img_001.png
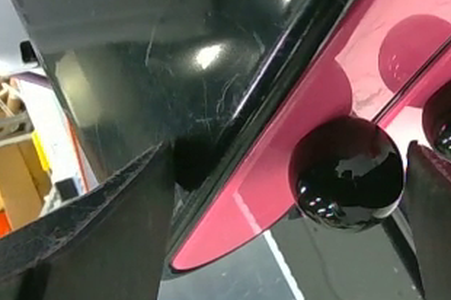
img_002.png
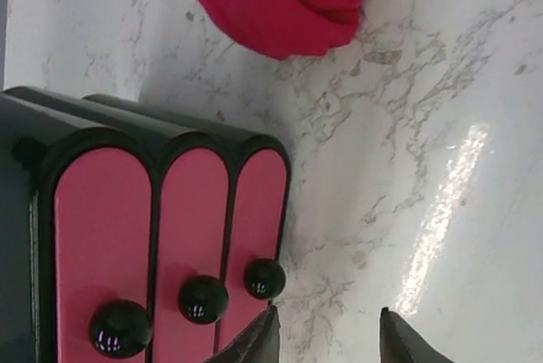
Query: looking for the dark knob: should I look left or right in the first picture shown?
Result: Right.
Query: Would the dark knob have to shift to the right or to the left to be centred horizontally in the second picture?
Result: Right.
